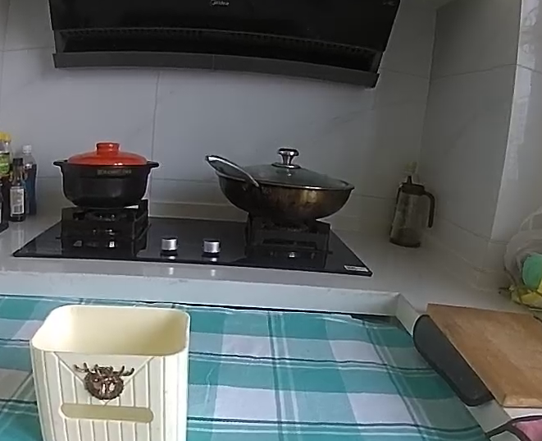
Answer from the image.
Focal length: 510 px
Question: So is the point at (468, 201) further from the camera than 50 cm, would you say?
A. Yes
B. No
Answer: A. Yes

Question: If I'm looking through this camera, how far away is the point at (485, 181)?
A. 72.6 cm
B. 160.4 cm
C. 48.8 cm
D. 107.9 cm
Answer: D. 107.9 cm

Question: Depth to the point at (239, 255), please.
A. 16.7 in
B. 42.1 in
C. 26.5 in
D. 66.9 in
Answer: B. 42.1 in

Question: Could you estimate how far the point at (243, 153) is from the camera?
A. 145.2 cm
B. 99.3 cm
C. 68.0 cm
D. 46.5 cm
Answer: A. 145.2 cm

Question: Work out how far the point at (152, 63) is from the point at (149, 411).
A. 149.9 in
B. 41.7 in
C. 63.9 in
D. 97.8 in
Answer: B. 41.7 in

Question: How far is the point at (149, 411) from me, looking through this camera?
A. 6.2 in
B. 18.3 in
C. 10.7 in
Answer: B. 18.3 in

